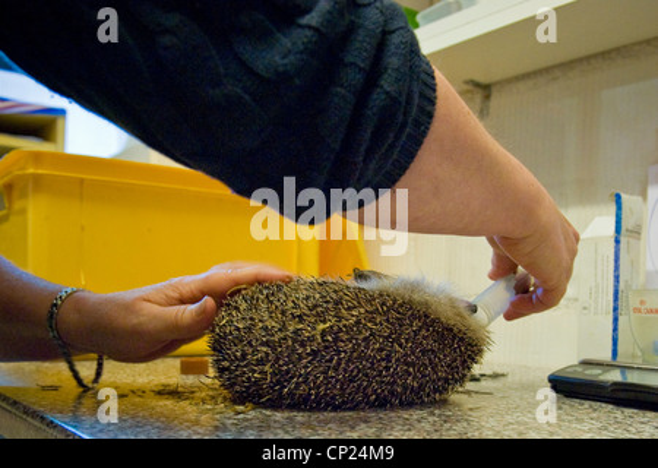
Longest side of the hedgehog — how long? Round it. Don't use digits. Nineteen centimetres
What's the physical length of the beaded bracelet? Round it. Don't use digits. Eight centimetres
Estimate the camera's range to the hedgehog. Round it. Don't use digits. Sixty-three centimetres
